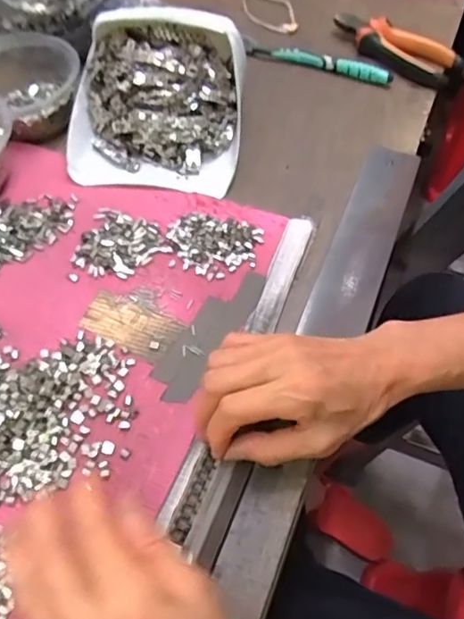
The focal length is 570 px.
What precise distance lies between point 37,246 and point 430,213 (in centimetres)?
69.2

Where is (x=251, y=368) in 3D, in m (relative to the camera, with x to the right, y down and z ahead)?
(0.012, 0.035, 0.341)

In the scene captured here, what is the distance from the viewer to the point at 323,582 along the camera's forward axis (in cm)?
51.7

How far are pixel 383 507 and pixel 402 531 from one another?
0.05m

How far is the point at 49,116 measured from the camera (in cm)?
52.9

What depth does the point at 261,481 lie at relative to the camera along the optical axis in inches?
14.81

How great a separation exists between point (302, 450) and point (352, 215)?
0.762 feet

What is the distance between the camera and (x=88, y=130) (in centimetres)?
52.5

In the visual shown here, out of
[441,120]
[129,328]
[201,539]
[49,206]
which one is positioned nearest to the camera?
[201,539]

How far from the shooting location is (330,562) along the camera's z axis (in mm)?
987

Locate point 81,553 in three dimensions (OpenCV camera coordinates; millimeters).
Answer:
(-71, 116, 280)

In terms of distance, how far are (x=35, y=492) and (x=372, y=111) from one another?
457 millimetres

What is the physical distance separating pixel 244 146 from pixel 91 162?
5.56 inches

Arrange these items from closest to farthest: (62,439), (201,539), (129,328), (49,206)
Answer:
(201,539)
(62,439)
(129,328)
(49,206)

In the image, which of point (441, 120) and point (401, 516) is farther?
point (441, 120)

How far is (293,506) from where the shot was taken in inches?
14.54

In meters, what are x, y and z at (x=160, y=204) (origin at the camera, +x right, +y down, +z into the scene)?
(-0.062, -0.092, 0.492)

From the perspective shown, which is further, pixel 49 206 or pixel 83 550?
pixel 49 206

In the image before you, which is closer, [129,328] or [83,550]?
[83,550]

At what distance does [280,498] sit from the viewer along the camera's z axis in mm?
371

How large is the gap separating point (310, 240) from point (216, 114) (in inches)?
6.09

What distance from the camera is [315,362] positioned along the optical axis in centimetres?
33.8

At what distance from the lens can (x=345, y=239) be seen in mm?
483
